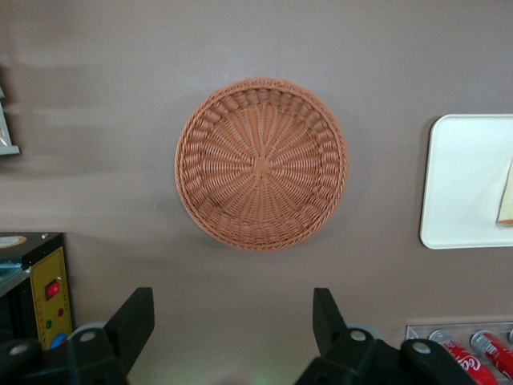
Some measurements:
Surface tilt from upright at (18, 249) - 2°
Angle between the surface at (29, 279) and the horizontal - 90°
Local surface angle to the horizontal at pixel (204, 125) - 52°
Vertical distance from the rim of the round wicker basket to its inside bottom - 45 mm
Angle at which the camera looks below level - 79°
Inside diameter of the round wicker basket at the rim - 277 mm
